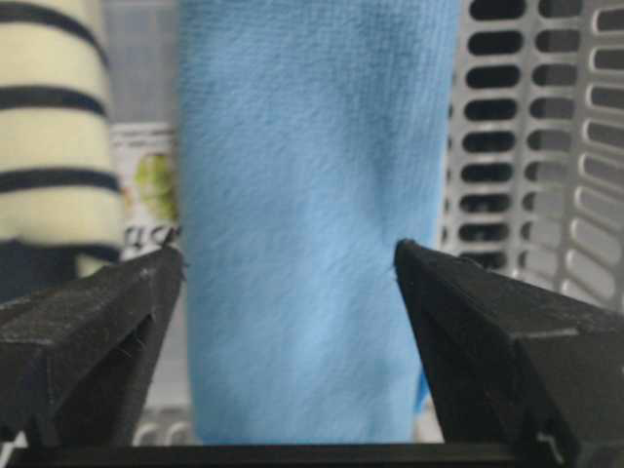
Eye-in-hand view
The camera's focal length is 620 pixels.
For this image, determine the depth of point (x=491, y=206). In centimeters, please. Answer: About 29.7cm from the camera.
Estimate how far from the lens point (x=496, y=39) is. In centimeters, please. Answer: Roughly 27.3cm from the viewpoint.
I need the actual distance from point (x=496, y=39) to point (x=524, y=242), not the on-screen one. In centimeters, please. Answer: That's roughly 9.6cm.
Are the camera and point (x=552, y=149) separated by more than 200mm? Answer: Yep
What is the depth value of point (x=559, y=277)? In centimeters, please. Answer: 28.7cm.
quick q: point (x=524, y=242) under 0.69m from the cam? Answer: Yep
